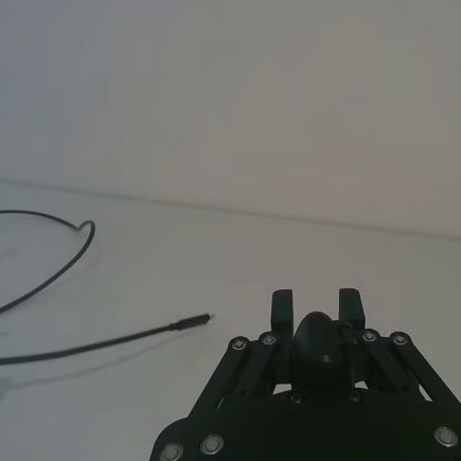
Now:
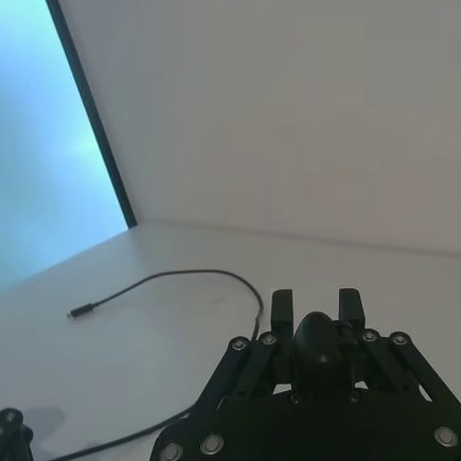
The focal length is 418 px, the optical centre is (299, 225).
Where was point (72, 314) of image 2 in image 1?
out of view
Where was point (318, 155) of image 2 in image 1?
[141, 106]
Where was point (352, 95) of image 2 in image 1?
[176, 48]
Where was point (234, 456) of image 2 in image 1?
on the gripper
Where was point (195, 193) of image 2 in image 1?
out of view
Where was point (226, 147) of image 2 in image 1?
[37, 87]
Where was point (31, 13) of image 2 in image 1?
out of view
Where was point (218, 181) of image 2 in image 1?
[27, 125]
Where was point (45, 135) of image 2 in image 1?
out of view
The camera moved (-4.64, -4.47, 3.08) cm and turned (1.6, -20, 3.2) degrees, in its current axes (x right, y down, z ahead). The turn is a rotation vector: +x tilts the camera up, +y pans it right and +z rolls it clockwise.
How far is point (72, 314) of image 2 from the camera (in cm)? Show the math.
In image 1: out of view, so can't triangulate
Depth ≈ 58.3 cm
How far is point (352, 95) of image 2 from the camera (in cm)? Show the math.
In image 1: (176, 48)
Lens distortion: small
Corrected for the turn = (176, 48) rotated by (-1.6, 20, -3.2) degrees = (317, 72)
Disparity in x = 317 − 352 = -35 px
Pixels from centre = 317 − 299 = 18 px
Depth = (focal length × move right − pixels from centre × move ahead) ÷ disparity = (418 × (-4.64) − 18 × 3.08) ÷ (-35) = (-1939.52 − 55.44) ÷ (-35) = -1994.96 ÷ (-35) = 57.0 cm
